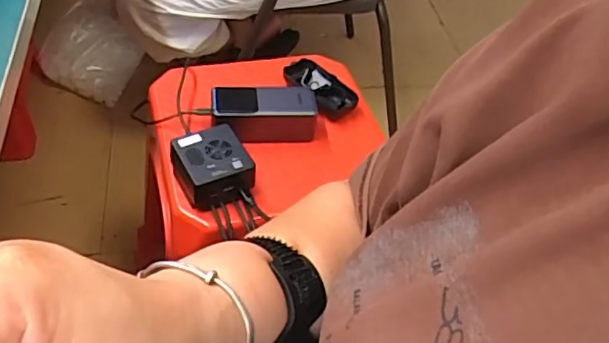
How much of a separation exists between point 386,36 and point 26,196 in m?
0.839

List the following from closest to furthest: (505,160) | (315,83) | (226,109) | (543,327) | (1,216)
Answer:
(543,327) → (505,160) → (226,109) → (315,83) → (1,216)

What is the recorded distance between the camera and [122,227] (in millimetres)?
1184

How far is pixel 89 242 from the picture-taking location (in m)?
1.141

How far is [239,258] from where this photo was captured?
0.273 m

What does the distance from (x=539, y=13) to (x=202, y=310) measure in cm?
18.7

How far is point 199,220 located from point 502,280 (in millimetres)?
469

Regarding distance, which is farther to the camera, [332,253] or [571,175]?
[332,253]

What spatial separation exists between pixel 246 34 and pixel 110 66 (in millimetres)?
386

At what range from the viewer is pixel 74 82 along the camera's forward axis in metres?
1.382

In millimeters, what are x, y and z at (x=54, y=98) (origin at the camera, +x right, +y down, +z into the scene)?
(-613, -179, 1370)

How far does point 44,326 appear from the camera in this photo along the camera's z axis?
17.6 centimetres

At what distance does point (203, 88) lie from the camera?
0.770m

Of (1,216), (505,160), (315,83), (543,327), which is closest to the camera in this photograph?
(543,327)

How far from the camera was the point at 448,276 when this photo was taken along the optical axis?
207 millimetres

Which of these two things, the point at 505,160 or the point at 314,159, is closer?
the point at 505,160

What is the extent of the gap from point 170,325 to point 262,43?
3.894 ft

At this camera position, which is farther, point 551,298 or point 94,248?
point 94,248

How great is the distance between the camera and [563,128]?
0.200m

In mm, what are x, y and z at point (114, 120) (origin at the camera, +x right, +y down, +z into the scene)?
(-465, -125, 1376)

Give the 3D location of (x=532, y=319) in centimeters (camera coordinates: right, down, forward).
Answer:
(7.4, 4.8, 19.0)

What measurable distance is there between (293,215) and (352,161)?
385 mm

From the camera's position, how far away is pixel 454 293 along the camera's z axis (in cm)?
20.4
